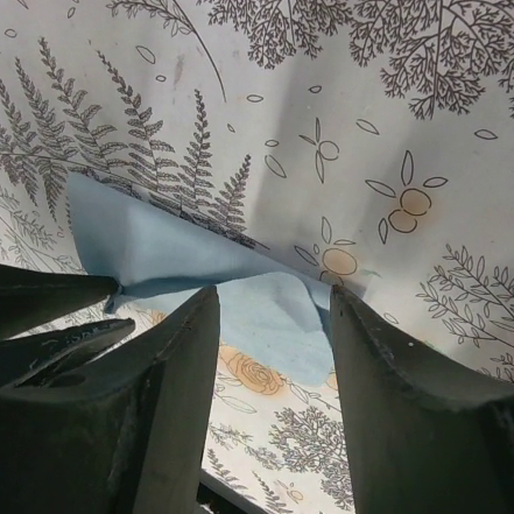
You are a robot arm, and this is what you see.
**Question:** Looking at the image, is the light blue cloth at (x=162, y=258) situated on the gripper's left or right? Reply in plain English.
**Answer:** left

**Question:** How much does the wrist need to advance for the fingertips to be even with the light blue cloth? Reply in plain English.
**Answer:** About 1.6in, forward only.

